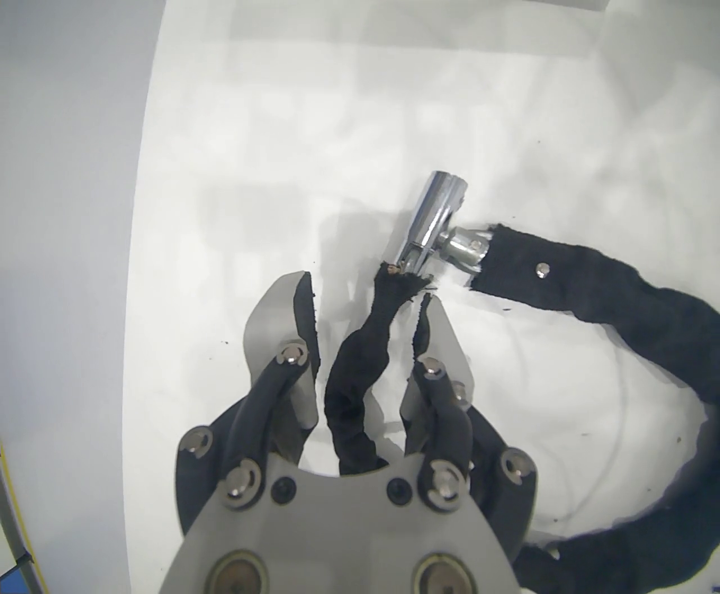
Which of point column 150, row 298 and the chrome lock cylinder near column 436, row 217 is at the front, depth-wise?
The chrome lock cylinder near column 436, row 217
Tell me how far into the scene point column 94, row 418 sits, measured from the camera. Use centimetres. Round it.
24cm
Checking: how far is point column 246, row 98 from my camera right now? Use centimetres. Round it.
16cm
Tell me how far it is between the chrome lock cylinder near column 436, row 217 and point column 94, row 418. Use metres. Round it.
0.33m
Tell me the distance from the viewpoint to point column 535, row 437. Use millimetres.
138mm
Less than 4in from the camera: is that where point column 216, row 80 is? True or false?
False
